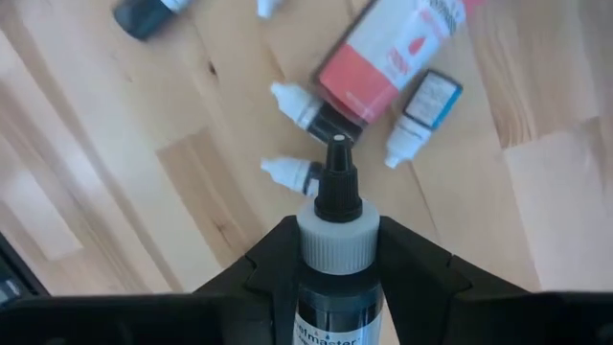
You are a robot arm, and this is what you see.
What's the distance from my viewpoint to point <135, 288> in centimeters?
22 cm

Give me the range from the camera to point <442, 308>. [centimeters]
6 cm

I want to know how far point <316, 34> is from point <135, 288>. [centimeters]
21 cm

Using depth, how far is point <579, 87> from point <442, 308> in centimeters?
15 cm

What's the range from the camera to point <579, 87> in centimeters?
15 cm

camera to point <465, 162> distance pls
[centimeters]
16 cm

